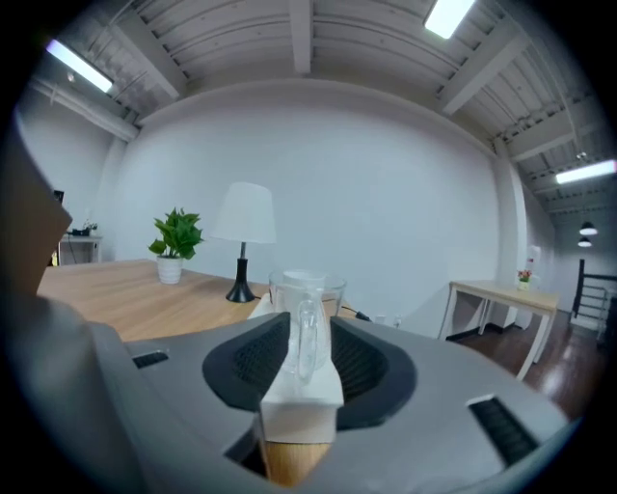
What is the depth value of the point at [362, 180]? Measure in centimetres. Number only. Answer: 108.1
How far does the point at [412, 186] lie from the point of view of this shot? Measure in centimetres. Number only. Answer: 105.6
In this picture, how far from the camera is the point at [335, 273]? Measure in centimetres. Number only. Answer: 108.7
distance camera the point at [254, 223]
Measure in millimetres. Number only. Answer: 379
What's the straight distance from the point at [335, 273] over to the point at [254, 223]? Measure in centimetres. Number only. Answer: 84.0
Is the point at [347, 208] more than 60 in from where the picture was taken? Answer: no
